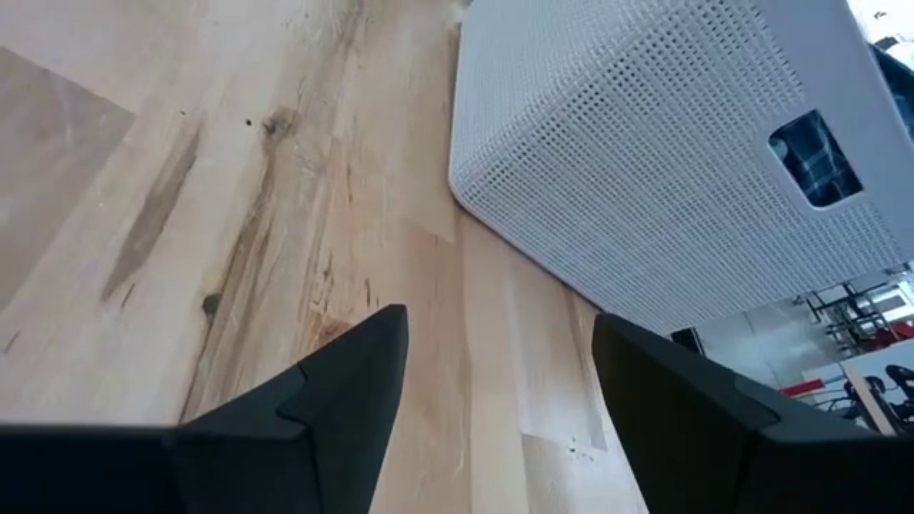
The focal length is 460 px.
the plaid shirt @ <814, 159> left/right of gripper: right
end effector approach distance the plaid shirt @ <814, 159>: 15.9 centimeters
